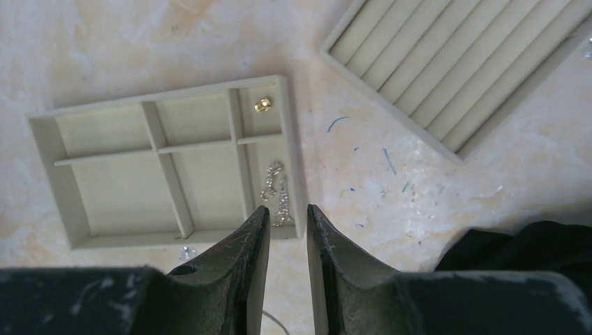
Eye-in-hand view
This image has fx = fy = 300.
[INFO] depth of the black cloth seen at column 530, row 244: 0.23 meters
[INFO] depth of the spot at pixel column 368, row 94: 0.22 meters
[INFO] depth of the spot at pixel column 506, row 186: 0.24 meters
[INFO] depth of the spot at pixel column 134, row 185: 0.29 meters
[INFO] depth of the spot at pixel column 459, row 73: 0.21 meters
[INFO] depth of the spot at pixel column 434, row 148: 0.23 meters
